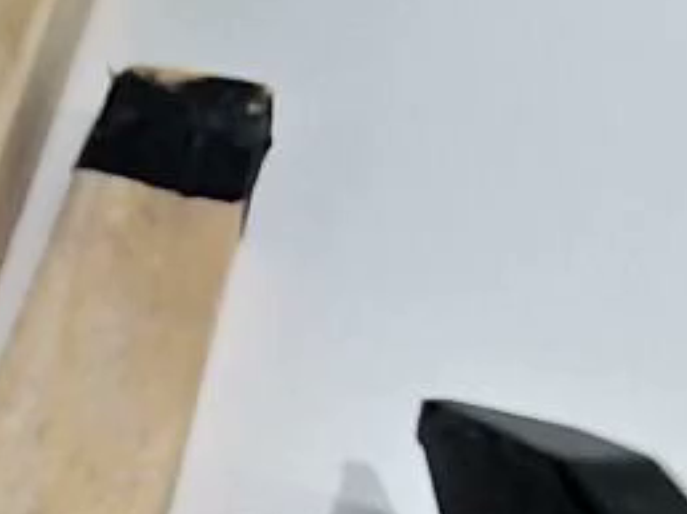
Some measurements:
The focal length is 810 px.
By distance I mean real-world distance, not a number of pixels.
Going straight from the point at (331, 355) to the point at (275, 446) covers 16 mm.
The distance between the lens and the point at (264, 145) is 126 mm.
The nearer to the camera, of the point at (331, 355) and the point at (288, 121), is the point at (331, 355).
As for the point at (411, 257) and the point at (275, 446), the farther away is the point at (411, 257).
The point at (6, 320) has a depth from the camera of 113 mm.
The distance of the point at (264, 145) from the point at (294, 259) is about 18 mm.
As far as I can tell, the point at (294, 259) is 125 mm from the camera.
